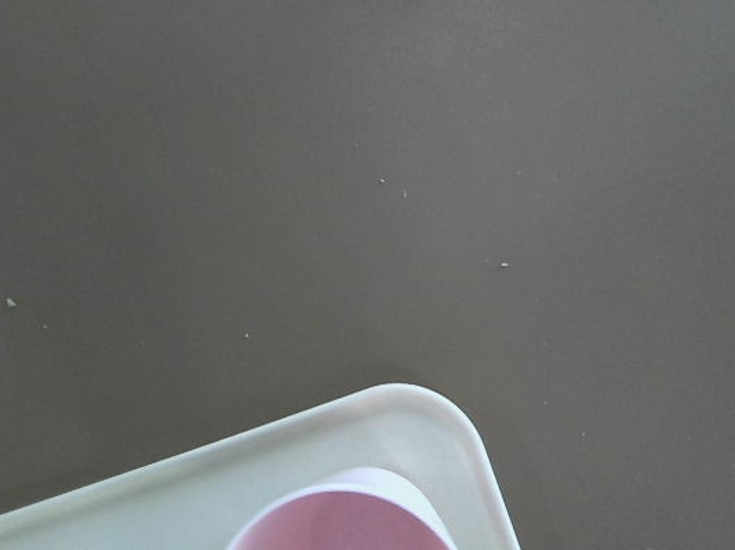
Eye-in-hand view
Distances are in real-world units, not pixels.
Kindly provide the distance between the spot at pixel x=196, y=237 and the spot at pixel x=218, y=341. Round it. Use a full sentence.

The spot at pixel x=196, y=237 and the spot at pixel x=218, y=341 sit about 5 centimeters from each other.

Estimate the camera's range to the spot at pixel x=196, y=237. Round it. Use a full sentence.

In this image, the depth of the spot at pixel x=196, y=237 is roughly 27 centimeters.

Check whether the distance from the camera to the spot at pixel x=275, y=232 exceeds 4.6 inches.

Yes

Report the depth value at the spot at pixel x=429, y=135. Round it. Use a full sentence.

The spot at pixel x=429, y=135 has a depth from the camera of 27 centimeters.

